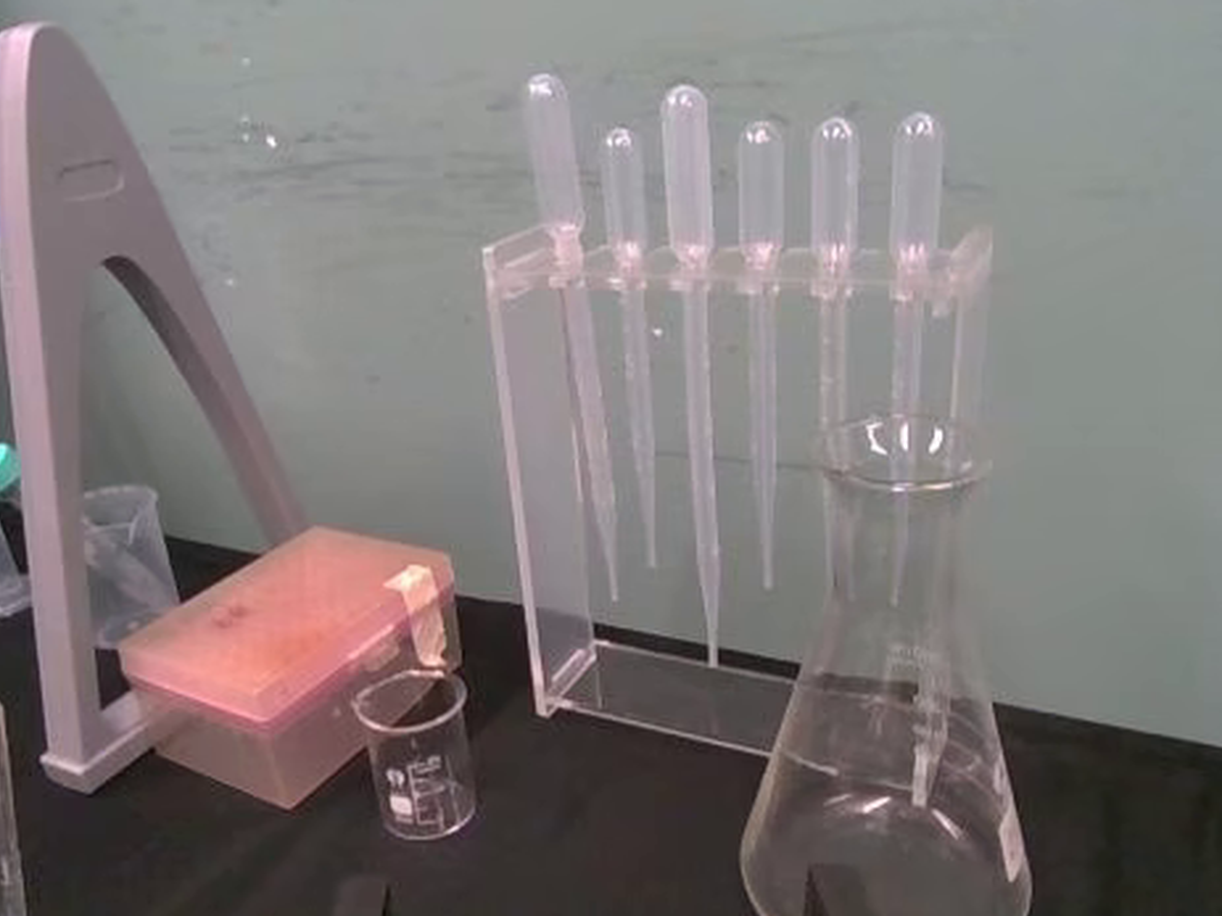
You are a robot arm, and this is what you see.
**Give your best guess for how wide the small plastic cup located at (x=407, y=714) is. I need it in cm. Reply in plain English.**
Side to side, the width of the small plastic cup located at (x=407, y=714) is about 3.4 cm.

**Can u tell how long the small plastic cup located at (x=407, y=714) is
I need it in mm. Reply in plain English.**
Lengthwise, the small plastic cup located at (x=407, y=714) comes in at around 59 mm.

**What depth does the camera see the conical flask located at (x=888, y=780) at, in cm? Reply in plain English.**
Measured from the camera, the conical flask located at (x=888, y=780) is 30.7 cm away.

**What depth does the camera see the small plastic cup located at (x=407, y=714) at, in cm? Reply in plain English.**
In camera coordinates, the small plastic cup located at (x=407, y=714) has a depth of 37.8 cm.

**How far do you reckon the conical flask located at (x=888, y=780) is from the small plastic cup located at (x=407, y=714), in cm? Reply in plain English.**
distance from the conical flask located at (x=888, y=780) to the small plastic cup located at (x=407, y=714) is roughly 16.7 cm

